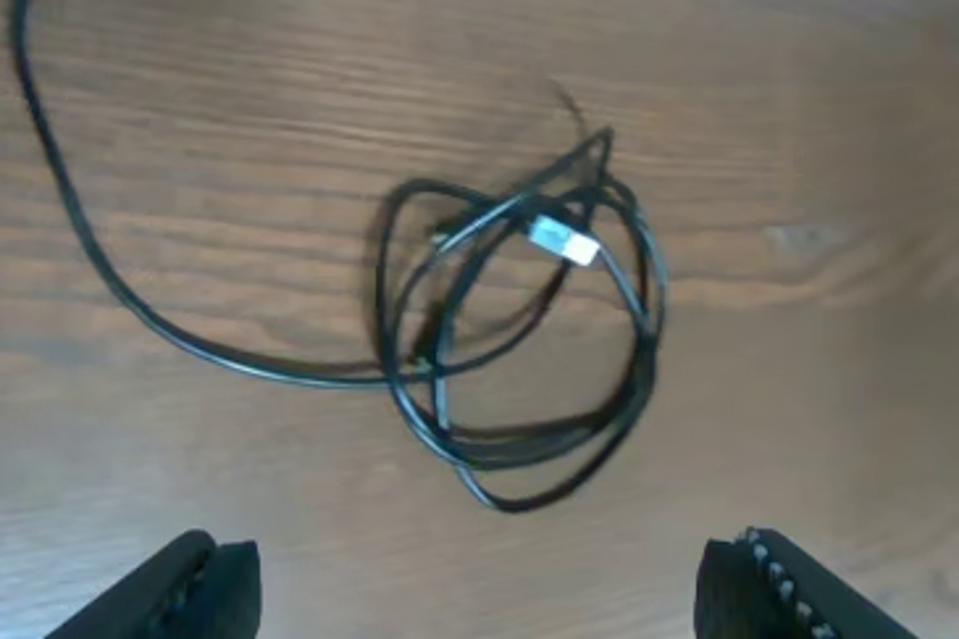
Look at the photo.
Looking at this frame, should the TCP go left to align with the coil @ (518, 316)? Nope.
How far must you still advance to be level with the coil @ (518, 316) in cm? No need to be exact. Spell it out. Twenty-nine centimetres.
